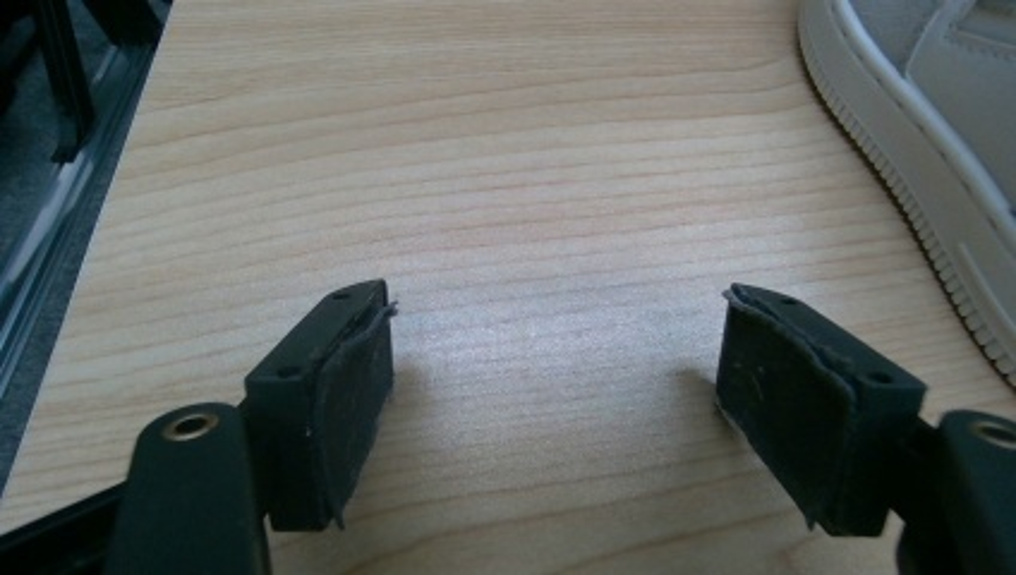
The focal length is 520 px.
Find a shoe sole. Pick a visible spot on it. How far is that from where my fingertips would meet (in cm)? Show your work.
Where the fingertips would meet: at (552, 322), depth ≈ 11.4 cm
Shoe sole: at (950, 197), depth ≈ 11.6 cm
Ahead = object depth - fingertip depth = 11.6 - 11.4 = 0.2 cm
Right of the fingertips ≈ 9.0 cm
Down from the fingertips ≈ -2.8 cm
Straight-line distance = √(ahead² + right² + down²) = √(0.2² + 9.0² + (-2.8)²) = 9.4 cm
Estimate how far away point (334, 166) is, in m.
0.136
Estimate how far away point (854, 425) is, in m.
0.061
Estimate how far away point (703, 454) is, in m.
0.101
